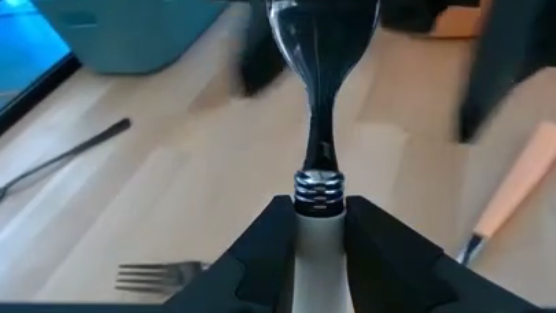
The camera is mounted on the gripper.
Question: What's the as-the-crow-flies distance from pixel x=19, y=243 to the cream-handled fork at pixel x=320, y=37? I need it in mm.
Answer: Taking depth into account, pixel x=19, y=243 and the cream-handled fork at pixel x=320, y=37 are 386 millimeters apart.

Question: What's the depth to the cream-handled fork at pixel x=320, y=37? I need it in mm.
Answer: In this image, the depth of the cream-handled fork at pixel x=320, y=37 is roughly 90 millimeters.

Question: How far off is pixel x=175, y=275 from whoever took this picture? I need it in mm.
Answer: Looking through the camera, pixel x=175, y=275 is about 316 millimeters away.

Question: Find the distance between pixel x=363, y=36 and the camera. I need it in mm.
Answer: The distance from the camera to pixel x=363, y=36 comes out to 89 millimeters.

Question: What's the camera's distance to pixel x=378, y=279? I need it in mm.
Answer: From the look of it, pixel x=378, y=279 is 78 millimeters from the camera.

